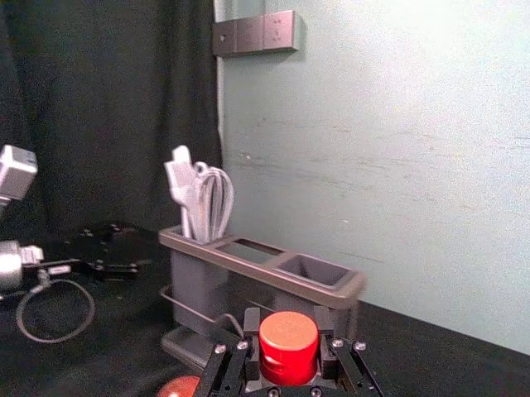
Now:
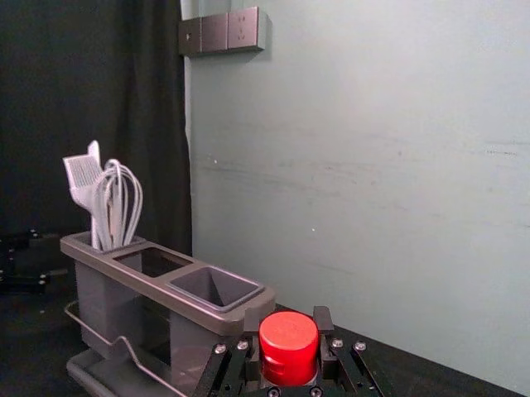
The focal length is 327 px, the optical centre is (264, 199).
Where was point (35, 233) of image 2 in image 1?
[116, 227]
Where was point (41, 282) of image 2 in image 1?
[134, 270]
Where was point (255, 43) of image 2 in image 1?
[290, 44]
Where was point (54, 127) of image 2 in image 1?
[101, 128]
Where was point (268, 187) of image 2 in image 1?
[301, 181]
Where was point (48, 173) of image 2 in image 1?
[96, 171]
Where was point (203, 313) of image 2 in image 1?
[316, 291]
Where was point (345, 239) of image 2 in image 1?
[377, 230]
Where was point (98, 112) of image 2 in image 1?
[140, 112]
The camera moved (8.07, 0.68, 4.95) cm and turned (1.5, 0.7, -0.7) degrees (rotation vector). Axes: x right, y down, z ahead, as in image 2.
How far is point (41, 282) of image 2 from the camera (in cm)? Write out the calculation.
In image 1: (134, 270)
Lens distortion: small
Corrected for the turn = (134, 270) rotated by (-1.5, -0.7, 0.7) degrees = (128, 278)
Shift in x = 128 − 41 = 87 px
Pixels from centre = 128 − 264 = -136 px
Depth = (focal length × move right − pixels from centre × move ahead) / shift = (327 × 8.07 − (-136) × 4.95) / 87 = (2638.89 − (-673.2)) / 87 = 3312.09 / 87 = 38.1 cm
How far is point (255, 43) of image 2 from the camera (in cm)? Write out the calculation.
In image 1: (290, 44)
Lens distortion: small
Corrected for the turn = (290, 44) rotated by (-1.5, -0.7, 0.7) degrees = (288, 55)
Shift in x = 288 − 255 = 33 px
Pixels from centre = 288 − 264 = 24 px
Depth = (focal length × move right − pixels from centre × move ahead) / shift = (327 × 8.07 − 24 × 4.95) / 33 = (2638.89 − 118.8) / 33 = 2520.09 / 33 = 76.4 cm
